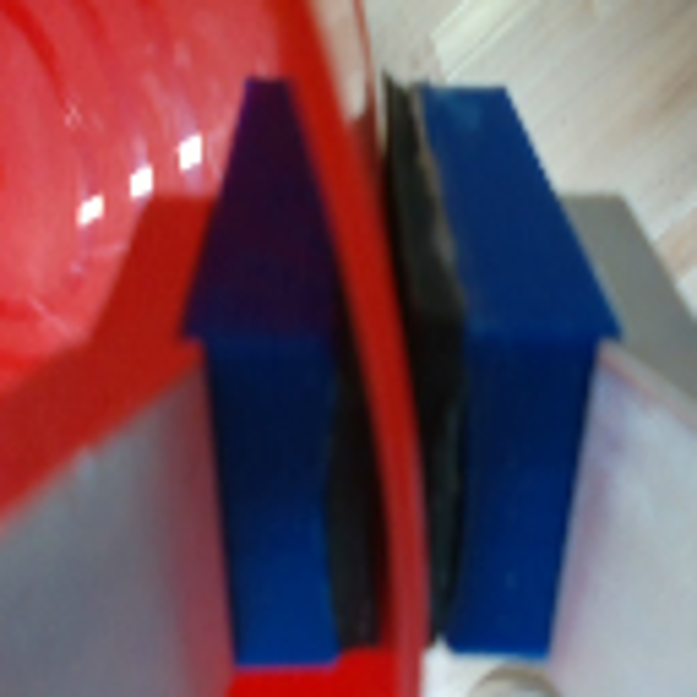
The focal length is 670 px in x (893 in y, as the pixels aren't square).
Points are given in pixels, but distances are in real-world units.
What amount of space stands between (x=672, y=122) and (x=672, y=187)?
0.040 m

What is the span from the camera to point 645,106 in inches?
21.68

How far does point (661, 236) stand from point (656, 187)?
32mm

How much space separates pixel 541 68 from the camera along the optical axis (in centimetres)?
54.9

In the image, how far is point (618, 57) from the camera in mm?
545

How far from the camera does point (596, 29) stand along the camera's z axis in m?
0.542

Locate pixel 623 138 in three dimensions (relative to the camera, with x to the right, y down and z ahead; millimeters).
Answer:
(225, -128, 556)

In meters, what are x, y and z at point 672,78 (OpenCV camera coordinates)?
(0.260, -0.161, 0.546)

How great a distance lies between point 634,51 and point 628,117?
38 mm

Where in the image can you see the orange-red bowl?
(111, 247)

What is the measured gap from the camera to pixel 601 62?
547 millimetres

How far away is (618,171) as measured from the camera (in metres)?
0.561

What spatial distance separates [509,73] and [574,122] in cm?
6.2

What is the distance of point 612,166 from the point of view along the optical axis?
1.840ft

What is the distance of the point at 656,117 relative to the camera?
55.2 cm
